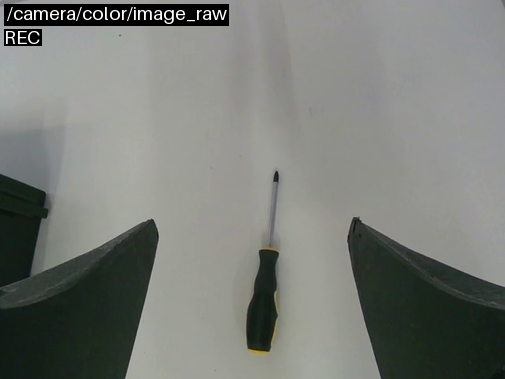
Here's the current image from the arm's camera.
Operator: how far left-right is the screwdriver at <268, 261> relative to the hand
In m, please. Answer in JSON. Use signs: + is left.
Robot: {"left_m": -0.012}
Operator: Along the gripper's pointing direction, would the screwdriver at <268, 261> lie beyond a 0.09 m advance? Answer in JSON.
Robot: {"result": false}
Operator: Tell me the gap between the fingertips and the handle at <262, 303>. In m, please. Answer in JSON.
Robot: {"result_m": 0.144}
